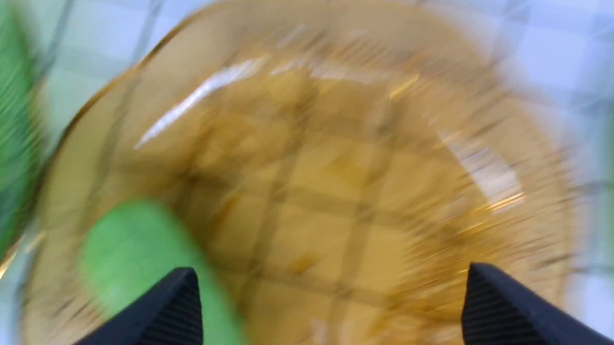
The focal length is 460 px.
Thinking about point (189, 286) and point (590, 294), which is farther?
point (590, 294)

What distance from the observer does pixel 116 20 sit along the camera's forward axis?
26.1 cm

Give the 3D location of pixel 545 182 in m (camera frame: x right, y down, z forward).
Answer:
(0.128, 0.005, 0.248)

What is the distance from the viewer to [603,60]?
9.99 inches

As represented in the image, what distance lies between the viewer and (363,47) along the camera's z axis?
0.814 ft

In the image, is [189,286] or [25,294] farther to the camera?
[25,294]

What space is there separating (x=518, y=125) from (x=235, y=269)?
0.560 feet

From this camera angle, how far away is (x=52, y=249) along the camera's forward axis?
24.2 cm

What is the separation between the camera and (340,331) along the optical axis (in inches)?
9.47

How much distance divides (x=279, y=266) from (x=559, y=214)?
0.152 meters

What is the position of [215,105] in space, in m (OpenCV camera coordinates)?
(-0.049, -0.036, 0.250)

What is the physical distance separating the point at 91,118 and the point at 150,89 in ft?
0.117

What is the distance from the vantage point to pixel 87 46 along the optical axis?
260 mm

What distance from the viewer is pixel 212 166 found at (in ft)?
0.821

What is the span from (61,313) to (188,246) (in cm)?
6.9

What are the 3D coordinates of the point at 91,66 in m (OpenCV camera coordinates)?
(-0.117, -0.058, 0.258)

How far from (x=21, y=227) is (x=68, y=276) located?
0.038 m

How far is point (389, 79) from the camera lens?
0.249 m

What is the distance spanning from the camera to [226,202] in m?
0.249

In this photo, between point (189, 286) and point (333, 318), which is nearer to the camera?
point (189, 286)

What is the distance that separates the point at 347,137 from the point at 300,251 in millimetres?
67
